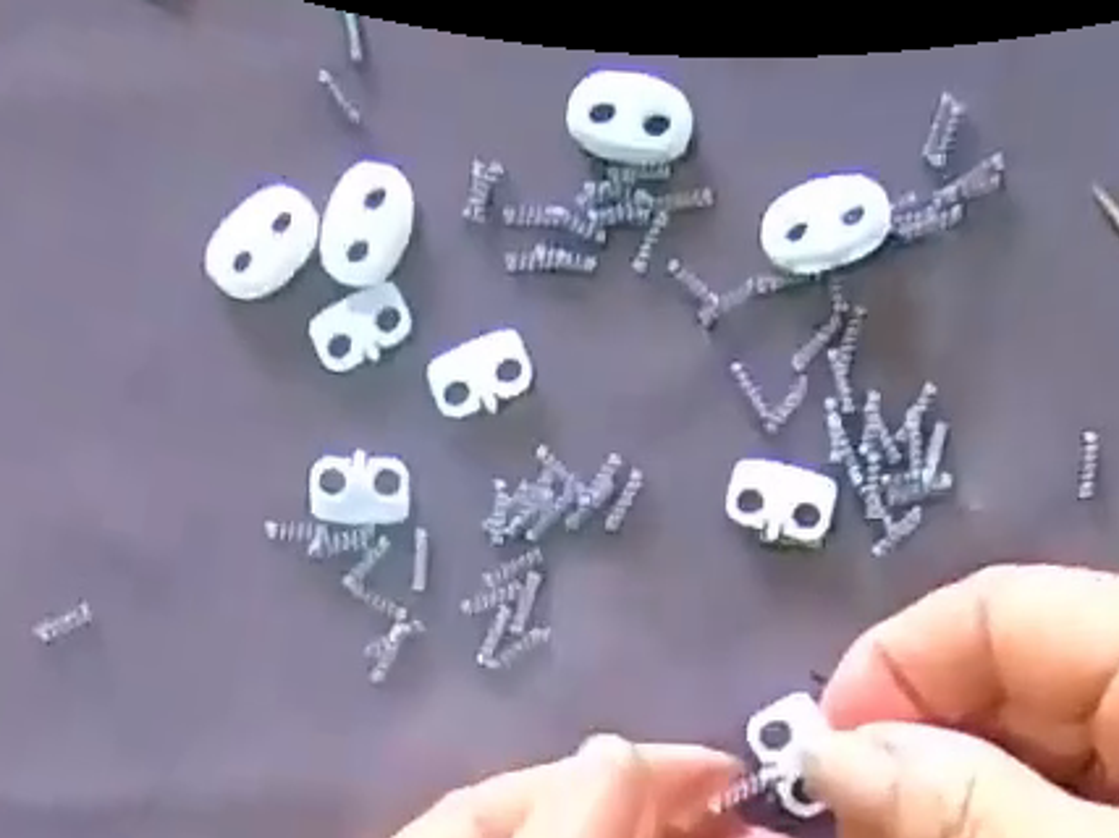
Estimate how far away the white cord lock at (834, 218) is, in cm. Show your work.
Endpoints: (760, 224), (892, 224)
Actual size ≈ 2.3 cm
Apparent size = 892 - 760 = 132 px
Focal length ≈ 1510 px
Depth = focal length × actual size / apparent size = 1510 × 2.3 / 132 = 26.3 cm
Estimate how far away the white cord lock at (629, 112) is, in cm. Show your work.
Endpoints: (565, 118), (694, 118)
Actual size ≈ 2.3 cm
Apparent size = 694 - 565 = 129 px
Depth = focal length × actual size / apparent size = 1510 × 2.3 / 129 = 26.9 cm
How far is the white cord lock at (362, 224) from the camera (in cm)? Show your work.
Endpoints: (366, 160), (366, 287)
Actual size ≈ 2.3 cm
Apparent size = 287 - 160 = 127 px
Depth = focal length × actual size / apparent size = 1510 × 2.3 / 127 = 27.3 cm
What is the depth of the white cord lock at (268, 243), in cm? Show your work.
Endpoints: (309, 198), (218, 290)
Actual size ≈ 2.4 cm
Apparent size = √((309 - 218)² + (290 - 198)²) = 129 px
Depth = focal length × actual size / apparent size = 1510 × 2.4 / 129 = 28.1 cm
